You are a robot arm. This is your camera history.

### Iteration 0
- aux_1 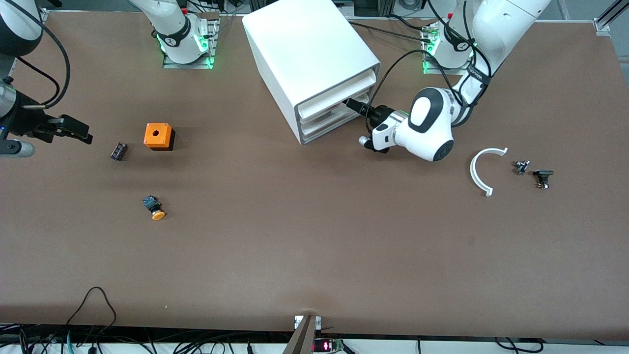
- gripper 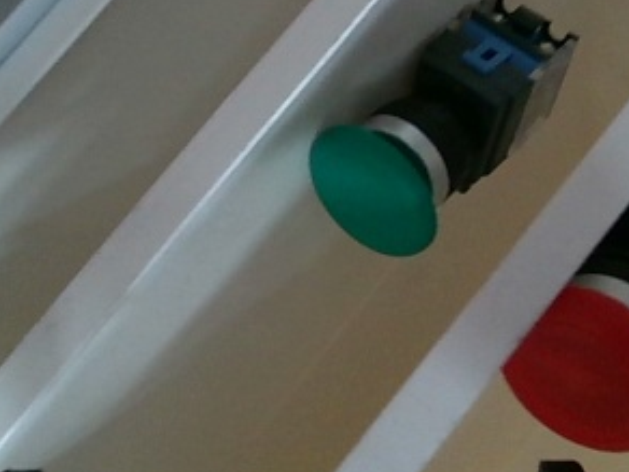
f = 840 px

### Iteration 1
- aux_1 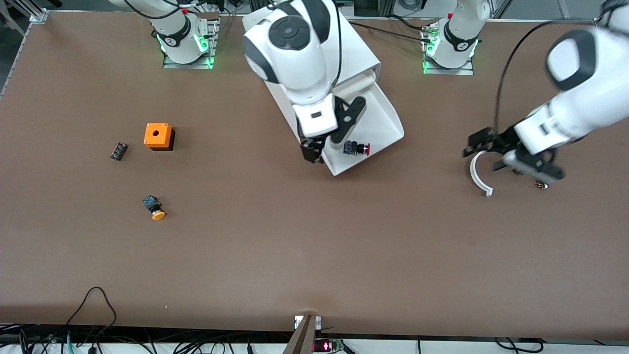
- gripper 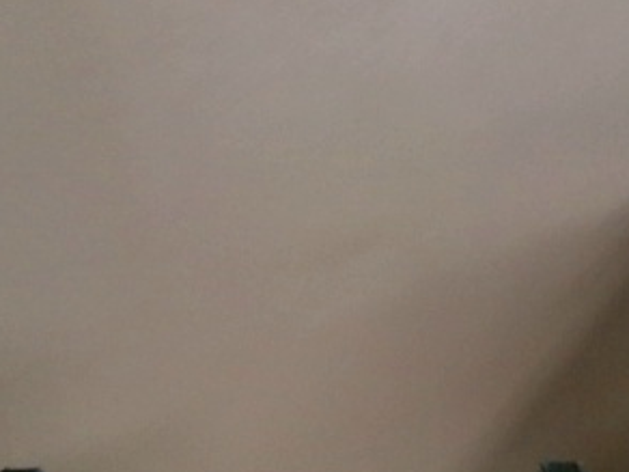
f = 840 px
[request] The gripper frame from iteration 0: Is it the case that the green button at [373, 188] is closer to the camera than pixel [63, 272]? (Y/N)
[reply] Y
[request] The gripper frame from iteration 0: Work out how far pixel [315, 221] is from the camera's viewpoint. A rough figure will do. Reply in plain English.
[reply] The camera is 220 mm from pixel [315, 221].
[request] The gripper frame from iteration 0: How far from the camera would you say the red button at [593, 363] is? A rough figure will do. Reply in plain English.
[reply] About 173 mm.
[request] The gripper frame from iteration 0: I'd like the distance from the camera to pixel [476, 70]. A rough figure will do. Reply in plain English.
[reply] Looks like 194 mm.
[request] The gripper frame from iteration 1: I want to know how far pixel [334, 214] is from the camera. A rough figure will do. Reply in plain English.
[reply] It's 473 mm away.
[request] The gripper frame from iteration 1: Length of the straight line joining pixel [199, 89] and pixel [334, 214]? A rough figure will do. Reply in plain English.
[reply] 102 mm
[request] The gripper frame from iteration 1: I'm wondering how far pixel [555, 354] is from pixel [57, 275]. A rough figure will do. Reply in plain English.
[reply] Somewhere around 294 mm.
